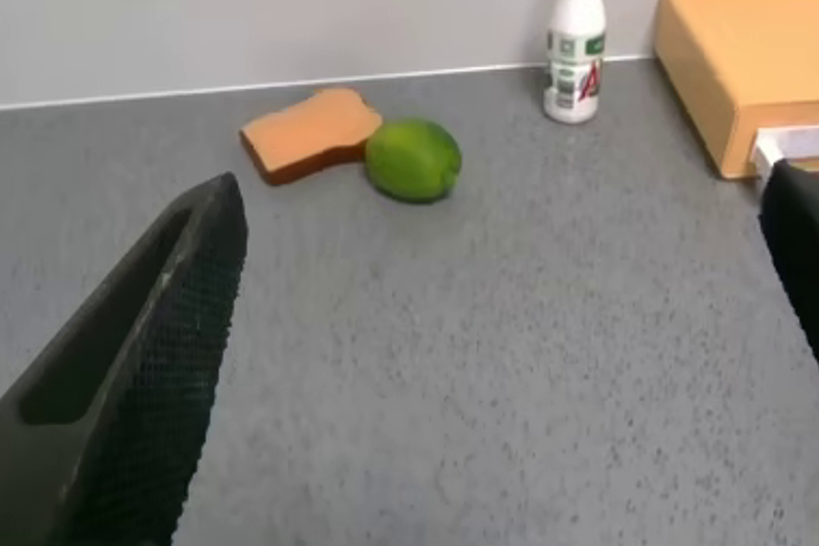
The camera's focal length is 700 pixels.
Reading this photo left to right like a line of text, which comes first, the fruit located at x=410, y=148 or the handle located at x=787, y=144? The fruit.
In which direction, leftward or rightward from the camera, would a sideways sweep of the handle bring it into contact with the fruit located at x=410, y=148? Leftward.
